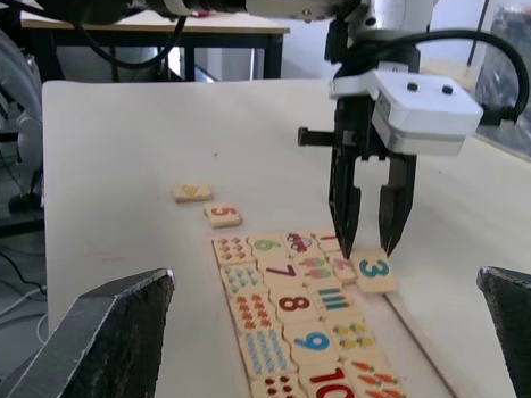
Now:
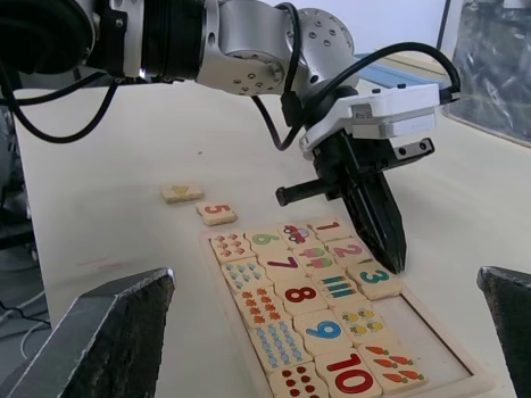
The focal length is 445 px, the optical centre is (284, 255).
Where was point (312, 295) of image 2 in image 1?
[305, 305]
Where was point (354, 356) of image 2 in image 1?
[338, 370]
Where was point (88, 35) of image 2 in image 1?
moved
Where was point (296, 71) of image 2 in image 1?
moved
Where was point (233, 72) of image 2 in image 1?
moved
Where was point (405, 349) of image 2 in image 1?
[391, 367]
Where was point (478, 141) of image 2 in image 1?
[498, 161]
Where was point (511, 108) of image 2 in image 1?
out of view
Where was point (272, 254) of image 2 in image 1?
[272, 260]
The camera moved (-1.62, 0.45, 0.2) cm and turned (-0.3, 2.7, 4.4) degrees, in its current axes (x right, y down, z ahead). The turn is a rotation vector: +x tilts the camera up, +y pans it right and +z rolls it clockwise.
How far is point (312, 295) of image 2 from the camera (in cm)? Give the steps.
In image 1: (305, 305)
Lens distortion: small
Without the rotation = (305, 305) rotated by (0.3, -2.7, -4.4) degrees = (288, 302)
Shift in x = 288 - 312 = -24 px
Pixels from centre = 288 - 284 = 4 px
Depth = (focal length * move right - pixels from centre * move ahead) / shift = (445 * (-1.62) - 4 * 0.2) / (-24) = (-720.9 - 0.8) / (-24) = -721.7 / (-24) = 30.1 cm
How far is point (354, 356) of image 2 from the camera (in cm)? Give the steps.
In image 1: (338, 370)
Lens distortion: small
Without the rotation = (338, 370) rotated by (0.3, -2.7, -4.4) degrees = (325, 363)
Shift in x = 325 - 354 = -29 px
Pixels from centre = 325 - 284 = 41 px
Depth = (focal length * move right - pixels from centre * move ahead) / shift = (445 * (-1.62) - 41 * 0.2) / (-29) = (-720.9 - 8.2) / (-29) = -729.1 / (-29) = 25.1 cm
